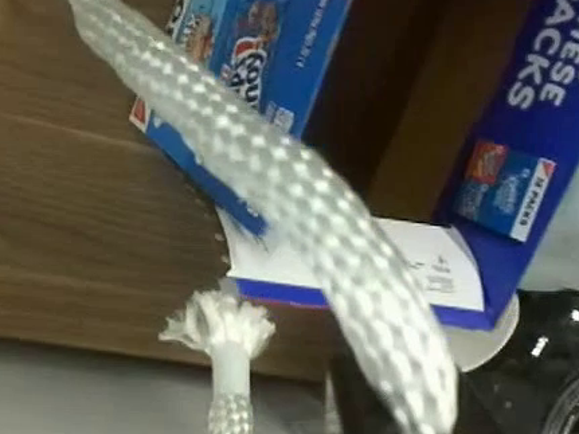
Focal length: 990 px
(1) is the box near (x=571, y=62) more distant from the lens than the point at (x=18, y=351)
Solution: no
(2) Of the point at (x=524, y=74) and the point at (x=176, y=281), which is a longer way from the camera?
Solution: point at (x=176, y=281)
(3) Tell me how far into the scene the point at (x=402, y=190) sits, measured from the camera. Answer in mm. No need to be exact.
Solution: 673
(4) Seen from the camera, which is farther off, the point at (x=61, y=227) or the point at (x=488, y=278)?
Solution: point at (x=61, y=227)
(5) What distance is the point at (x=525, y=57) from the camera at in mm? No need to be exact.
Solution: 576
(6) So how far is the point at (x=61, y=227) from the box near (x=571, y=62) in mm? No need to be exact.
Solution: 350
